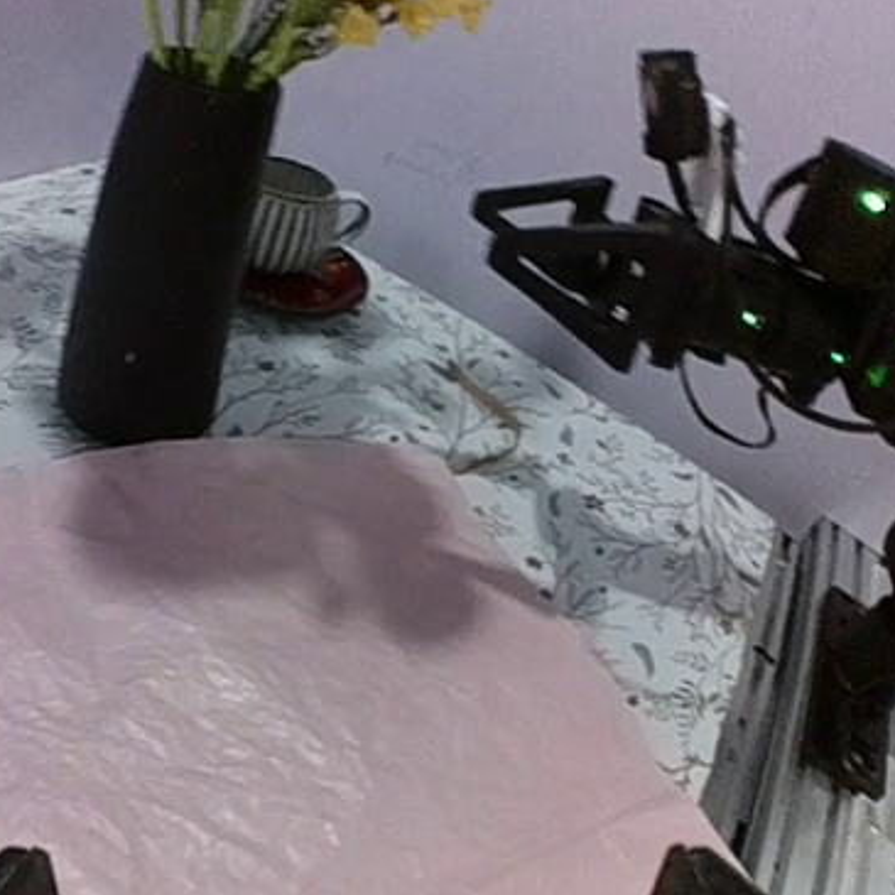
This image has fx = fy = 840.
1. Verify: width of the vase > 5 centimetres?
yes
2. Now determine: the cup or the vase, which is farther from the camera?
cup
3. Now find how far the cup at pixel (297, 226) is from the vase at pixel (160, 275). Give it in centimetres.
23.0
4. What is the distance between the camera and the red saucer, in centimetres?
66.0
